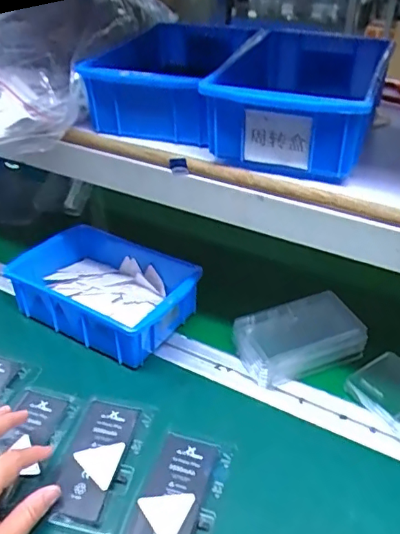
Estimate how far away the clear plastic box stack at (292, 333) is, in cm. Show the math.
Endpoints: (240, 362), (364, 324)
Physical size ~ 14.3 cm
Apparent size = sqrt((364 - 240)**2 + (362 - 324)**2) = 130 px
Focal length ~ 510 px
Depth = focal length * physical size / apparent size = 510 * 14.3 / 130 = 56.1 cm
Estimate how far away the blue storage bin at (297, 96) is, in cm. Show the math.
Endpoints: (199, 89), (382, 89)
Physical size ~ 16.6 cm
Apparent size = 382 - 199 = 183 px
Depth = focal length * physical size / apparent size = 510 * 16.6 / 183 = 46.3 cm
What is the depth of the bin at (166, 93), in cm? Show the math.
Endpoints: (92, 126), (258, 30)
Physical size ~ 19.3 cm
Apparent size = sqrt((258 - 92)**2 + (126 - 30)**2) = 192 px
Depth = focal length * physical size / apparent size = 510 * 19.3 / 192 = 51.3 cm
